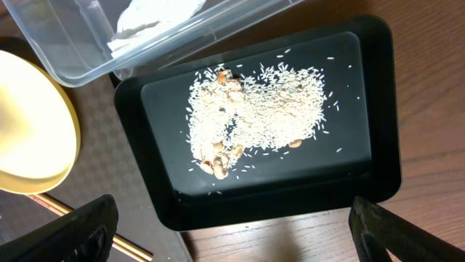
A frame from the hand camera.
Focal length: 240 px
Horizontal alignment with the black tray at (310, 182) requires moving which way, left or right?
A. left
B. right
B
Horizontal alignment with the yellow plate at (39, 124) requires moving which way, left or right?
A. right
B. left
B
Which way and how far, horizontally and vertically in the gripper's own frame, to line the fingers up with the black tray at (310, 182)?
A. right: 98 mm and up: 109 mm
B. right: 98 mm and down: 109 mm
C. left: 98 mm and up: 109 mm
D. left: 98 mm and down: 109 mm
B
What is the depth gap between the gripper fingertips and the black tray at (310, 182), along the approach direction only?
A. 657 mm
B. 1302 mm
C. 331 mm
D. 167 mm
D
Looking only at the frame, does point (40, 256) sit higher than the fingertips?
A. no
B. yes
A
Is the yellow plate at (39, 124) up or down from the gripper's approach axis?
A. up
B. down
B
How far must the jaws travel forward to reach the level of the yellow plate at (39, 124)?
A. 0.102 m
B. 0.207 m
B
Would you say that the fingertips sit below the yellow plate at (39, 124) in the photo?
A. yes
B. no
A
